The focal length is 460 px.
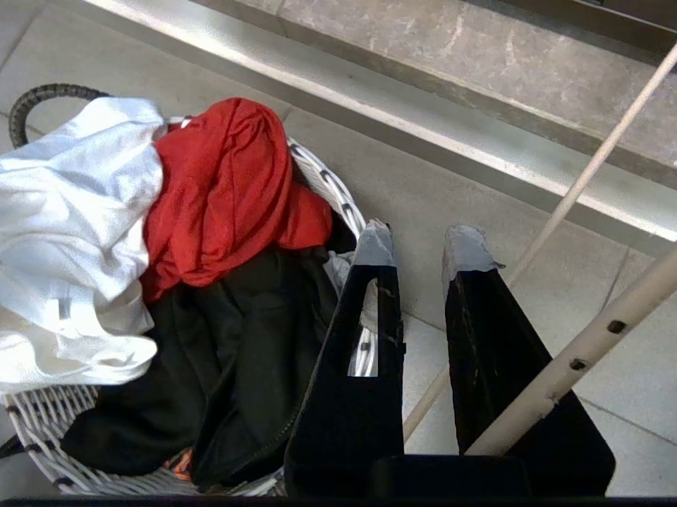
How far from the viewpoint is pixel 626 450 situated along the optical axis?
0.60 m

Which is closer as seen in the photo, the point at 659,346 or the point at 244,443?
the point at 244,443

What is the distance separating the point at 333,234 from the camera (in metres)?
0.49

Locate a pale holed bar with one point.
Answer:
(668,282)

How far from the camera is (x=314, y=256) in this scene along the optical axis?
45.3 centimetres

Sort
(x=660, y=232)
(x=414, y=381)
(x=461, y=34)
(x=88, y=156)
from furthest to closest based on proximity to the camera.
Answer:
(x=414, y=381), (x=660, y=232), (x=461, y=34), (x=88, y=156)

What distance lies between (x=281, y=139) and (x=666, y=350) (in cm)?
59.9

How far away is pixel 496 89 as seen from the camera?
0.45 m

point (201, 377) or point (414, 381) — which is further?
point (414, 381)

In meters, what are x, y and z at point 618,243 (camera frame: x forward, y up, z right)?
(0.643, 0.015, 0.419)

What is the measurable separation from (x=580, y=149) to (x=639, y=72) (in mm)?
86

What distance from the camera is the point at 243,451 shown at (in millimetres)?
384

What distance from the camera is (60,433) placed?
44.3 centimetres

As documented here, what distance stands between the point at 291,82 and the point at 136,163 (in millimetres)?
417

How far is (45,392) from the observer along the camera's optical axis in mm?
462

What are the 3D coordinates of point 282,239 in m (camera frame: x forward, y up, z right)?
(0.433, 0.013, -0.050)

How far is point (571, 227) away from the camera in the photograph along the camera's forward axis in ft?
2.18

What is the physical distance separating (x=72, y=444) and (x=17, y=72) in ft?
2.77
